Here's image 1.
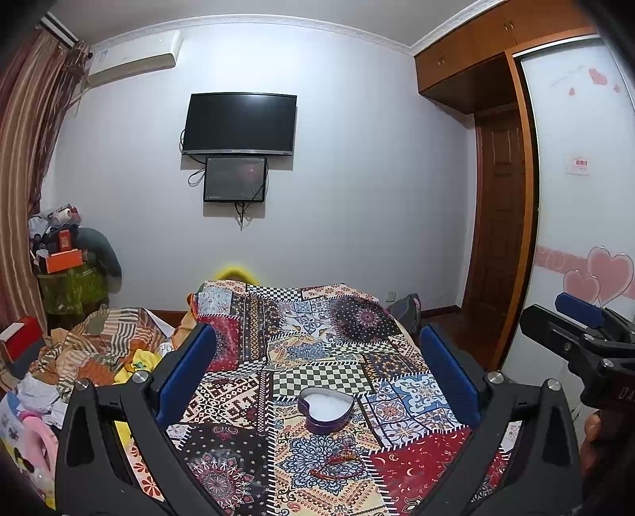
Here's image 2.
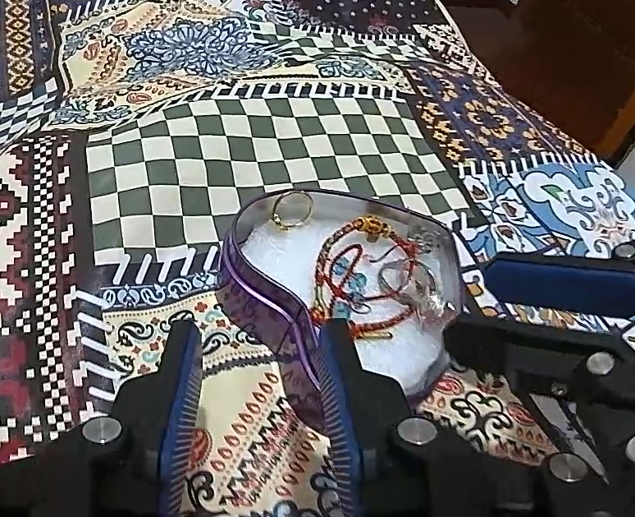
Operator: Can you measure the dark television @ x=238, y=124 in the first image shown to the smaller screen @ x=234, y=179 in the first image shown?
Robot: 1.2ft
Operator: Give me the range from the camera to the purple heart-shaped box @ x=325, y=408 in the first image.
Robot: 1.2ft
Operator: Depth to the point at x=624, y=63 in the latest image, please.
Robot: 5.0ft
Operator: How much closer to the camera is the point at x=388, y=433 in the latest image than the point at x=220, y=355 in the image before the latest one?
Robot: 1.9ft
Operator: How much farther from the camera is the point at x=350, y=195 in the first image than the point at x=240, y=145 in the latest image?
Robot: 4.7ft
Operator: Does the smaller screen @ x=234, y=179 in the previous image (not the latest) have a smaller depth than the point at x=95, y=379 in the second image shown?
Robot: no
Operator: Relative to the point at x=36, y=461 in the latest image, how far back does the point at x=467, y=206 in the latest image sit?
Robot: 0.7ft
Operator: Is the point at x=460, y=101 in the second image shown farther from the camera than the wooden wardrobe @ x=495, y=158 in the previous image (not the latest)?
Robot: no
